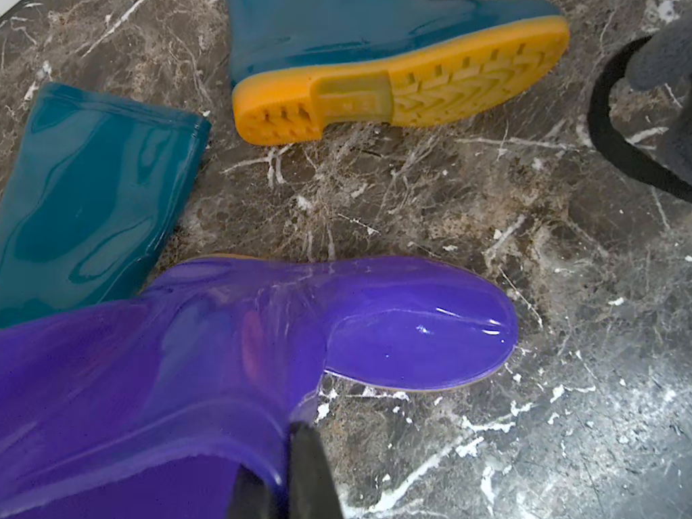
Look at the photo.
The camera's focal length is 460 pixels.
Q: If a hook dragged the teal boot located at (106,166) horizontally until it lined up with the picture's centre, would it move left or right?
A: right
Q: After a horizontal flip of this frame, like a selfie preview, where would the teal boot appear: right or left?
A: right
Q: If the photo were a map with north at the top, would the teal boot be north of the sole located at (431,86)?
A: no
